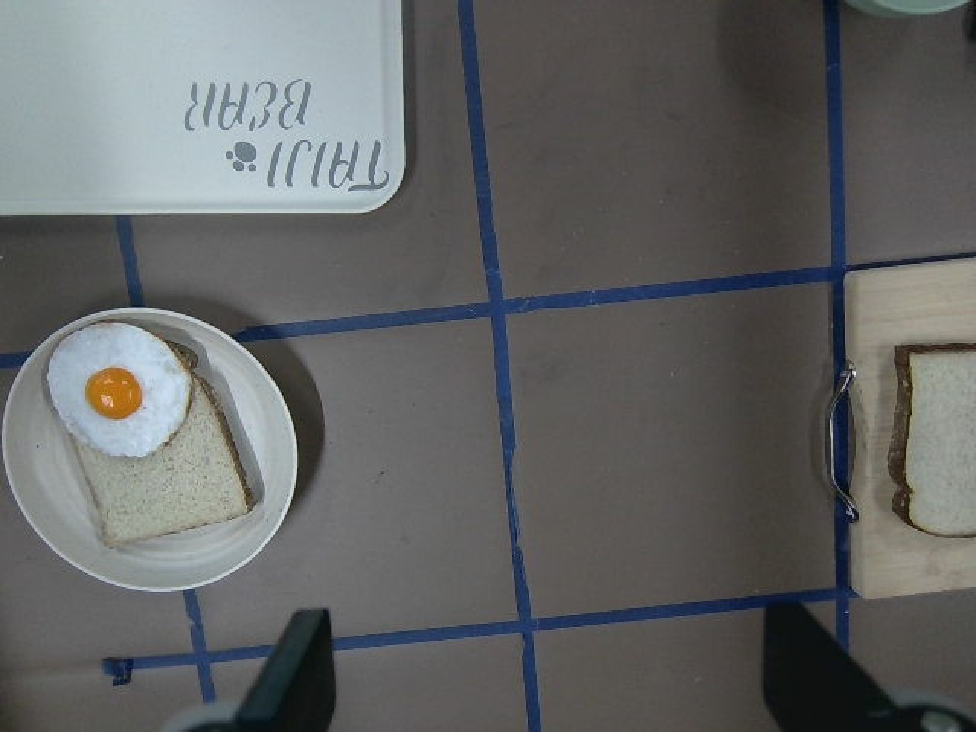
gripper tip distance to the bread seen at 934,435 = 43.0cm
